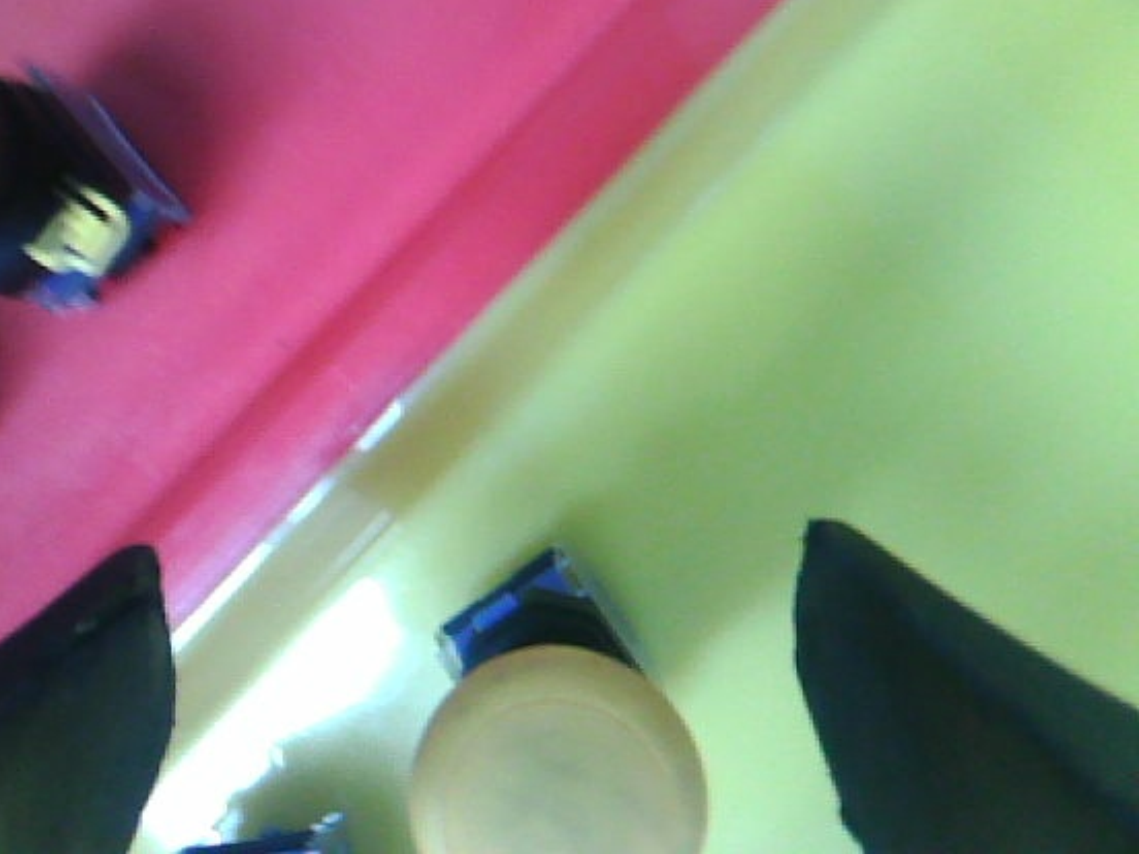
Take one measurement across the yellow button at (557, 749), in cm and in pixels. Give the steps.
Real size ≈ 3.5 cm
Edges: (419, 749), (696, 749)
Size in the image = 696 − 419 = 277 px
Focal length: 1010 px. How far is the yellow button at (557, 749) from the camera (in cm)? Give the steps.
Depth = focal length × real size / size in the image = 1010 × 3.5 / 277 = 12.8 cm
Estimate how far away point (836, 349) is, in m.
0.201
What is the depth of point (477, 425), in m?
0.206
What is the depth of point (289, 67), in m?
0.211
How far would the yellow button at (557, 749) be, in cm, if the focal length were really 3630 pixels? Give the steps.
Depth = focal length × real size / size in the image = 3630 × 3.5 / 277 = 45.9 cm
